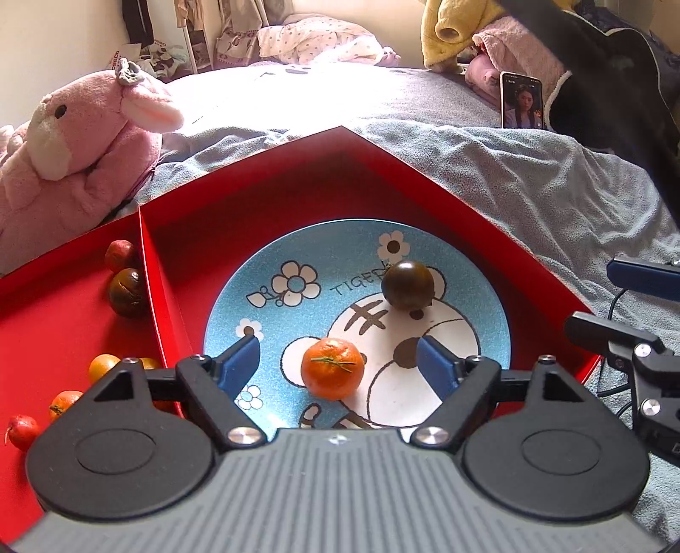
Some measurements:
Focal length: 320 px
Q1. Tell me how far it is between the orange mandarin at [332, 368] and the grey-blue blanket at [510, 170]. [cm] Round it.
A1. 29 cm.

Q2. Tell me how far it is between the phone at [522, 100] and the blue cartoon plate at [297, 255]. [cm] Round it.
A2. 44 cm.

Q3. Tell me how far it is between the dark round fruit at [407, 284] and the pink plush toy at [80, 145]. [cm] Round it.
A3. 42 cm.

